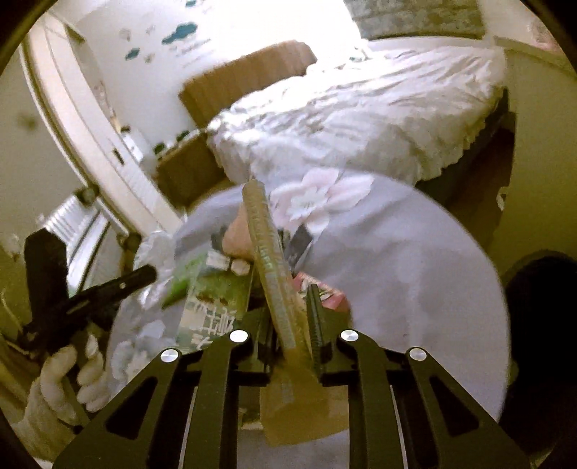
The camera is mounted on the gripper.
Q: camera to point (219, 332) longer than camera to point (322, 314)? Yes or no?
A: yes
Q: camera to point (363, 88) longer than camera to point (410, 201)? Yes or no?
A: yes
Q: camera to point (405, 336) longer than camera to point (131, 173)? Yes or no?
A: no
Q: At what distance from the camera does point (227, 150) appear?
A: 1.353 metres
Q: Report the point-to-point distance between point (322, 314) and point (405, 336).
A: 0.103 metres
